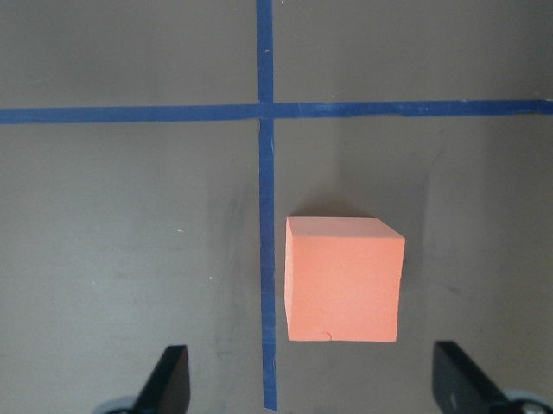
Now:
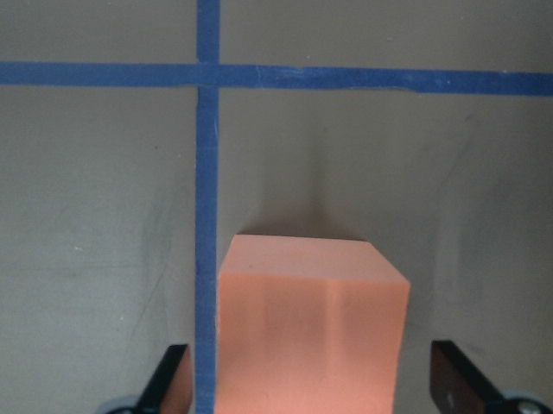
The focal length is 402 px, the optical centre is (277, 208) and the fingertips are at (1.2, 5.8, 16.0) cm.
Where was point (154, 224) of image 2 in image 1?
[231, 212]
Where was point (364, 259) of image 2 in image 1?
[375, 227]
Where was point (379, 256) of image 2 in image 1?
[385, 226]
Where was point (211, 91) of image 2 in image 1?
[268, 122]
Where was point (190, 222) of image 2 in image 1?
[256, 209]
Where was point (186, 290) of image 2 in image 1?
[254, 256]
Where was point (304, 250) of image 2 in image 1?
[336, 225]
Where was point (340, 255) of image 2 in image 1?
[360, 227]
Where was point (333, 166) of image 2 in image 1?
[352, 168]
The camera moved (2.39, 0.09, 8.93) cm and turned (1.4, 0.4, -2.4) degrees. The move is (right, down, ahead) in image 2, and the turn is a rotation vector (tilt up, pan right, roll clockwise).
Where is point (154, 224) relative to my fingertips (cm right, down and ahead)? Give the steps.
Same point in image 1: (231, 212)
Lens distortion: small
Corrected for the turn = (231, 212) rotated by (-1.4, -0.4, 2.4) degrees = (228, 220)
Parallax in x = 228 - 154 = 74 px
Pixels from centre = 228 - 277 = -49 px
Depth = (focal length × move right - pixels from centre × move ahead) / parallax = (402 × 2.39 - (-49) × 8.93) / 74 = (960.78 - (-437.57)) / 74 = 1398.35 / 74 = 18.9 cm
Right of the camera = (x - centre x) × depth / focal length = (154 - 277) × 18.9 / 402 = -5.8 cm
Down from the camera = (y - centre y) × depth / focal length = (224 - 208) × 18.9 / 402 = 0.8 cm
From the fingertips = (right, down, depth) - fingertips = (-5.8, 0.8, 18.9) - (1.2, 5.8, 16.0) = (-7.0, -5.0, 2.9) cm
Between the fingers? no
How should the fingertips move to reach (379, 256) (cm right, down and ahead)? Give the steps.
Same point in image 1: (385, 226)
Lens distortion: small
Corrected for the turn = (385, 226) rotated by (-1.4, -0.4, 2.4) degrees = (381, 240)
Parallax in y = 240 - 256 = -16 px
Pixels from centre = 240 - 208 = 32 px
Depth = (focal length × move down - pixels from centre × move ahead) / parallax = (402 × 0.09 - 32 × 8.93) / (-16) = (36.18 - 285.76) / (-16) = -249.58 / (-16) = 15.6 cm
Right of the camera = (x - centre x) × depth / focal length = (379 - 277) × 15.6 / 402 = 4.0 cm
Down from the camera = (y - centre y) × depth / focal length = (256 - 208) × 15.6 / 402 = 1.9 cm
From the fingertips = (right, down, depth) - fingertips = (4.0, 1.9, 15.6) - (1.2, 5.8, 16.0) = (2.8, -3.9, -0.4) cm
Between the fingers? no
